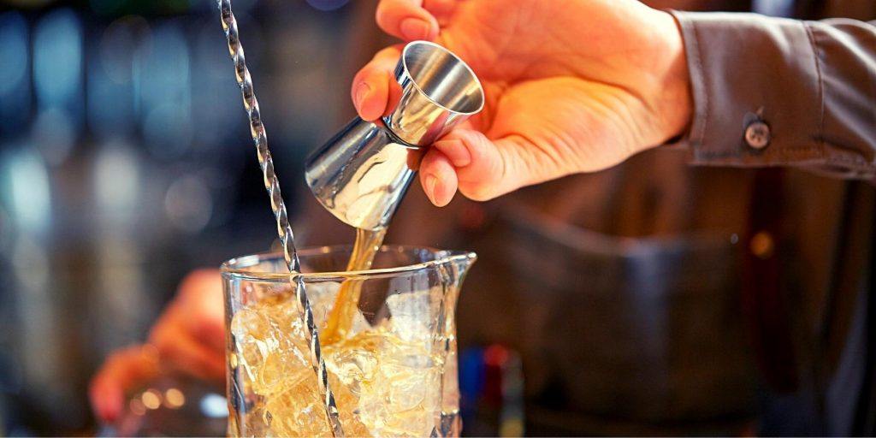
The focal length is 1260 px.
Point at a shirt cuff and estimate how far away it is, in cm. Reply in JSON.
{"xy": [753, 91], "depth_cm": 58.0}
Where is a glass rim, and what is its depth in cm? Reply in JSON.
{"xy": [339, 275], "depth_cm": 44.1}
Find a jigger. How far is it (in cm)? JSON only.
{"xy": [394, 138], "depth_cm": 46.6}
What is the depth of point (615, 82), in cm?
55.0
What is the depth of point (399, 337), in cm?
45.6
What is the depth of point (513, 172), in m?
0.51
